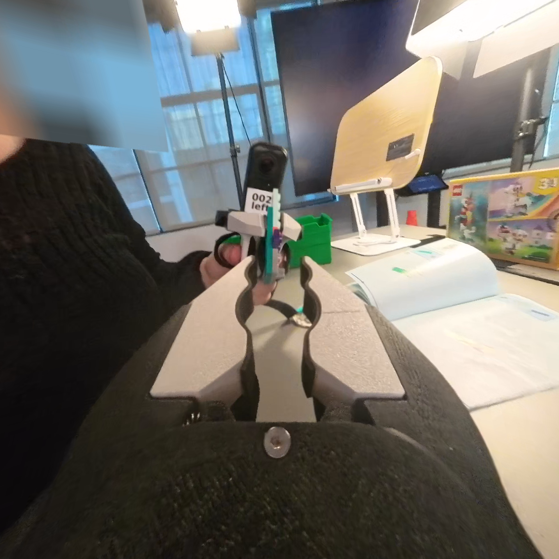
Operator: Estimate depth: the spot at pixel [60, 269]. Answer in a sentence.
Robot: From the lens, the spot at pixel [60, 269] is about 8.3 inches away.
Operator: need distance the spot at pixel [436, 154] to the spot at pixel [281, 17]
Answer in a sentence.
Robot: Taking depth into account, the spot at pixel [436, 154] and the spot at pixel [281, 17] are 48.4 inches apart.
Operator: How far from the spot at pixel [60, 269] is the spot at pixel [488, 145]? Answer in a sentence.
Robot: The distance from the spot at pixel [488, 145] to the spot at pixel [60, 269] is 89.9 inches.
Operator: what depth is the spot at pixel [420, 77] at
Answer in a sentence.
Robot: From the lens, the spot at pixel [420, 77] is about 18.1 inches away.
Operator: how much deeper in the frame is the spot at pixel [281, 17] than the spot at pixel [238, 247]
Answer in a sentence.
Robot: The depth offset of the spot at pixel [281, 17] relative to the spot at pixel [238, 247] is 41.1 inches.
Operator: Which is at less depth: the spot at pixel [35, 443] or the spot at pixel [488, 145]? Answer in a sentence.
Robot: Between the spot at pixel [488, 145] and the spot at pixel [35, 443], the nearer to the camera turns out to be the spot at pixel [35, 443].
